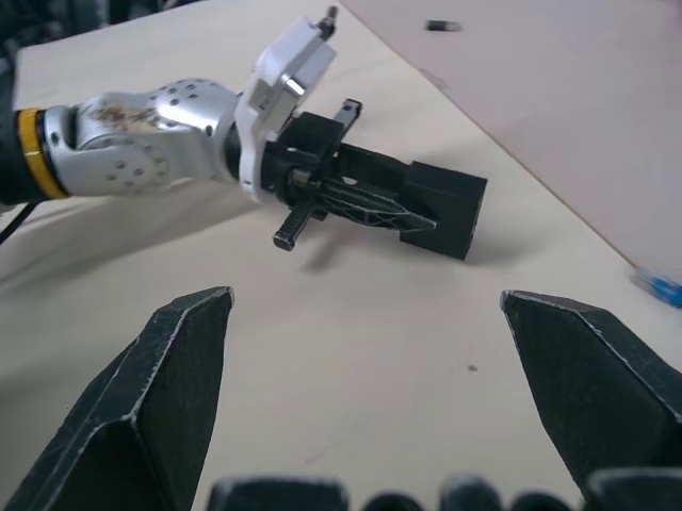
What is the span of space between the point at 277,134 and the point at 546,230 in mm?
177

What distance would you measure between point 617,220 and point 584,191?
1.18 inches

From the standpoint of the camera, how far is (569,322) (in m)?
0.077

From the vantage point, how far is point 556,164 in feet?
0.988

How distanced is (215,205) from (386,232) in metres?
0.128

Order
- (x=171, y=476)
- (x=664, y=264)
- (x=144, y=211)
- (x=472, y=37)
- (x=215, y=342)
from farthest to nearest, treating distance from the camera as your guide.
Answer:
(x=472, y=37)
(x=144, y=211)
(x=664, y=264)
(x=215, y=342)
(x=171, y=476)

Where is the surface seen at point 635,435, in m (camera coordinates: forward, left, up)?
(0.062, -0.045, -0.027)

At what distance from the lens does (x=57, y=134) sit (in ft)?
0.826

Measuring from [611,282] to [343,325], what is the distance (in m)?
0.154

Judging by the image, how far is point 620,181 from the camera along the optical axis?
0.284 metres

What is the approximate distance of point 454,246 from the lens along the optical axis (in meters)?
0.249

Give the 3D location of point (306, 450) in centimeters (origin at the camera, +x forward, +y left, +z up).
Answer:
(20.2, 1.4, -9.4)

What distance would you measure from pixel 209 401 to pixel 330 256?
0.628ft

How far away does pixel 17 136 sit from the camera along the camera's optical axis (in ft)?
0.818

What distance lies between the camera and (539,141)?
0.318m

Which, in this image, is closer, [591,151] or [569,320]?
[569,320]

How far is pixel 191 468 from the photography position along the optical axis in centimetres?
7.1

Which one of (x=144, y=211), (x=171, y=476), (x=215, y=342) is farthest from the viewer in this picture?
(x=144, y=211)

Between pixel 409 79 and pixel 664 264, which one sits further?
pixel 409 79

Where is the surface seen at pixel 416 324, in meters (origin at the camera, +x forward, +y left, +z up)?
(0.235, -0.045, -0.039)

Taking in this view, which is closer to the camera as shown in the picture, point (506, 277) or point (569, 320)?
point (569, 320)

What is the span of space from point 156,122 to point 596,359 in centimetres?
26.4

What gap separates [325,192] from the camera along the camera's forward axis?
0.797ft
